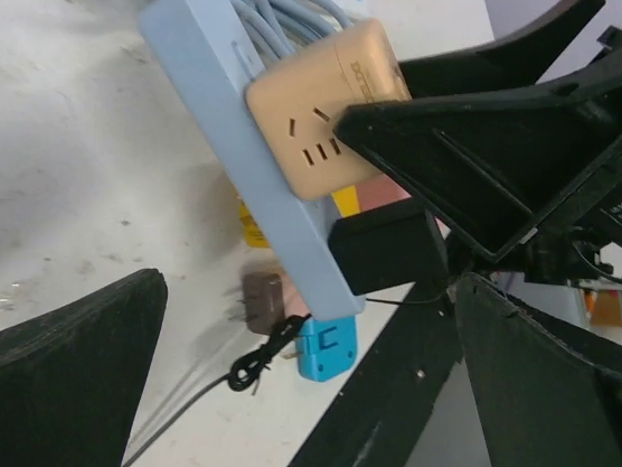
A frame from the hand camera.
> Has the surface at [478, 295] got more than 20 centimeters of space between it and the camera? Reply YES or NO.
NO
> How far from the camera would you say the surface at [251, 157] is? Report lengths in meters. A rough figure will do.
Maybe 0.21 meters.
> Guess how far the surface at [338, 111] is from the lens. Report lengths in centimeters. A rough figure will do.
Depth: 19 centimeters.
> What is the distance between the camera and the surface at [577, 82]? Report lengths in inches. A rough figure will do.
That's 6 inches.
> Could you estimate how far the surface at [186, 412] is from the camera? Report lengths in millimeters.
Looks like 310 millimeters.
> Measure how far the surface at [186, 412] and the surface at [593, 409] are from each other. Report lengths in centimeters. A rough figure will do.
Close to 28 centimeters.
